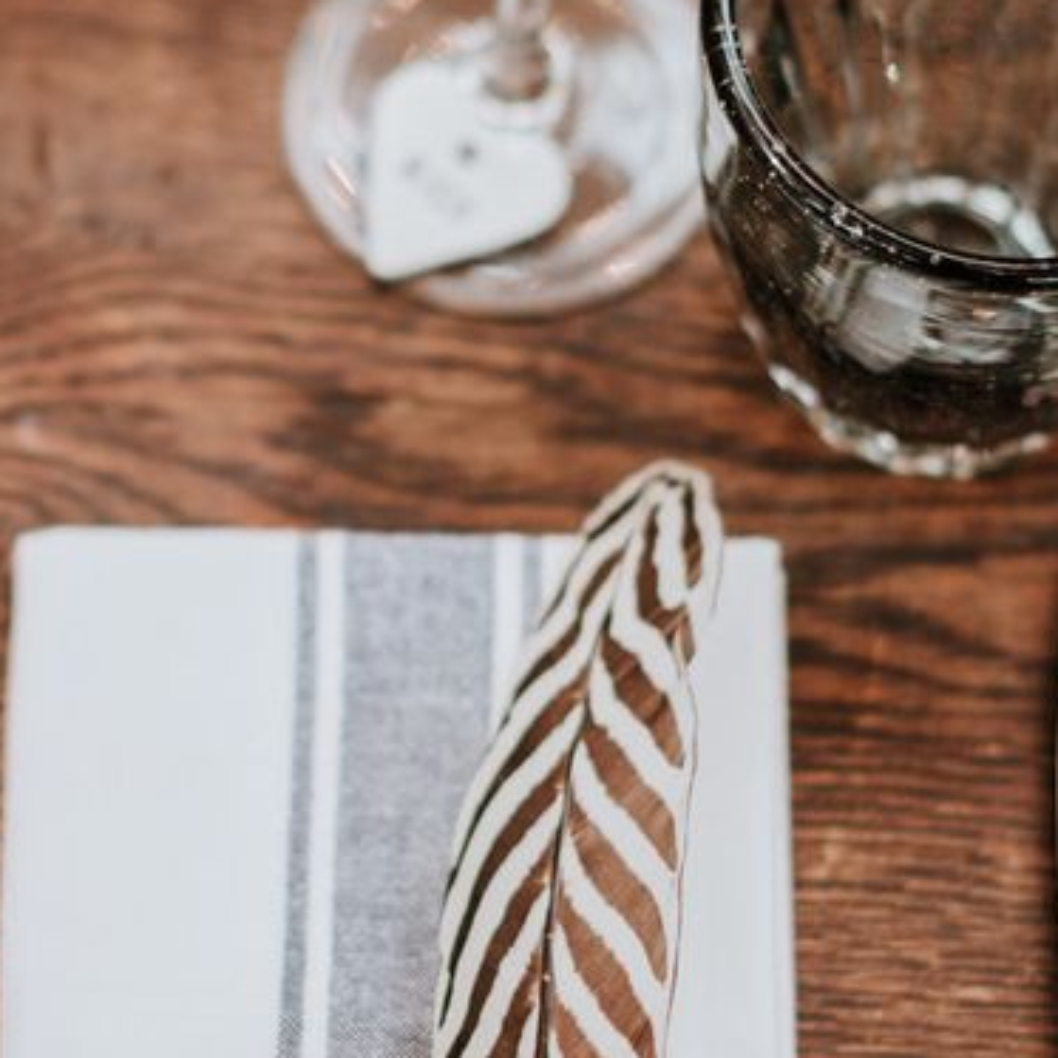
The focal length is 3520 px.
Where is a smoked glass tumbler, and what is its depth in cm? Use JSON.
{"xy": [985, 106], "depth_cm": 59.4}
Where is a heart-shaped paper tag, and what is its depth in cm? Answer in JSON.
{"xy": [452, 174], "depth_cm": 62.1}
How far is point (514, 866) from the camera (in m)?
0.535
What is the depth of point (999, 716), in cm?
57.9
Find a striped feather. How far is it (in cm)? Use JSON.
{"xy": [574, 1019], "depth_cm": 52.4}
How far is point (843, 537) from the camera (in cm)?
59.3
